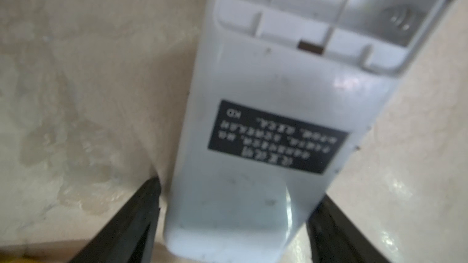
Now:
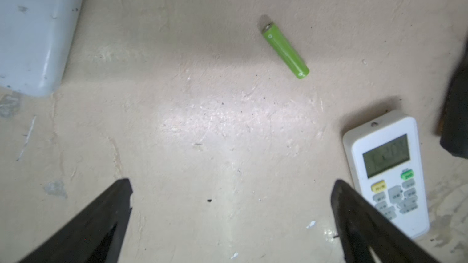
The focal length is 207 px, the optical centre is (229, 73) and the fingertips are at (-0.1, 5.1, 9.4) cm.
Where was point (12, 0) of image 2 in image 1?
[256, 195]
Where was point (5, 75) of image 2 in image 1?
[233, 260]
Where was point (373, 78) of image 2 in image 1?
out of view
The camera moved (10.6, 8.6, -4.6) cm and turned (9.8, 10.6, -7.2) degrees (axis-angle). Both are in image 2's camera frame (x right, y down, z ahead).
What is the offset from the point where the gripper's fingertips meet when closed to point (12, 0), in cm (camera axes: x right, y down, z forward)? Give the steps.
Match in image 1: (256, 195)
Lens distortion: small
With the camera's turn undone = (256, 195) rotated by (-9.8, -10.6, 7.2) degrees = (199, 249)
Shift in y = 249 − 0 = 249 px
Pixels from centre = 249 − 73 = 176 px
Depth = (focal length × move down − pixels from centre × move ahead) / shift = (207 × 8.6 − 176 × (-4.6)) / 249 = (1780.2 − (-809.6)) / 249 = 2589.8 / 249 = 10.4 cm
Right of the camera ≈ -11.0 cm
Down from the camera ≈ -3.5 cm
Offset = (right, down, depth) − fingertips = (-11.0, -3.5, 10.4) − (-0.1, 5.1, 9.4) = (-10.9, -8.6, 1.0) cm
Between the fingers? no
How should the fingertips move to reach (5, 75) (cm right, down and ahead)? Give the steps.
Match in image 1: (233, 260)
Lens distortion: small
With the camera's turn undone = (233, 260) rotated by (-9.8, -10.6, 7.2) degrees = (159, 340)
Shift in y = 340 − 75 = 265 px
Pixels from centre = 340 − 73 = 267 px
Depth = (focal length × move down − pixels from centre × move ahead) / shift = (207 × 8.6 − 267 × (-4.6)) / 265 = (1780.2 − (-1228.2)) / 265 = 3008.4 / 265 = 11.4 cm
Right of the camera = (x − centre x) × depth / focal length = (5 − 229) × 11.4 / 207 = -12.3 cm
Down from the camera = (y − centre y) × depth / focal length = (75 − 73) × 11.4 / 207 = 0.1 cm
Offset = (right, down, depth) − fingertips = (-12.3, 0.1, 11.4) − (-0.1, 5.1, 9.4) = (-12.2, -5.0, 2.0) cm
Between the fingers? no
